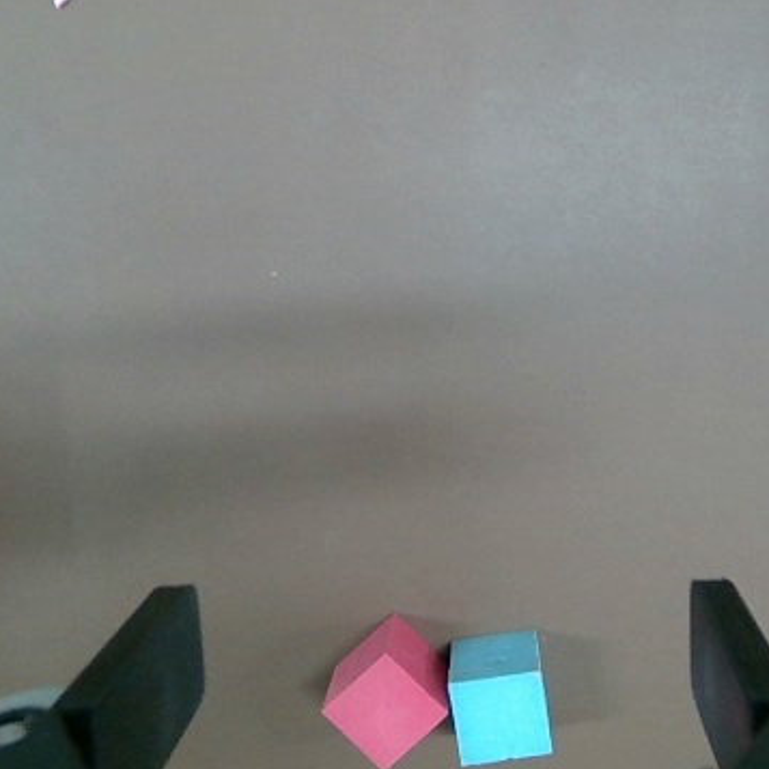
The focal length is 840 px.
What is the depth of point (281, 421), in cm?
58.1
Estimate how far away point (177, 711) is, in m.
0.138
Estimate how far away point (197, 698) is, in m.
0.150
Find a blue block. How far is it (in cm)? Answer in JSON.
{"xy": [500, 707], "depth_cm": 54.6}
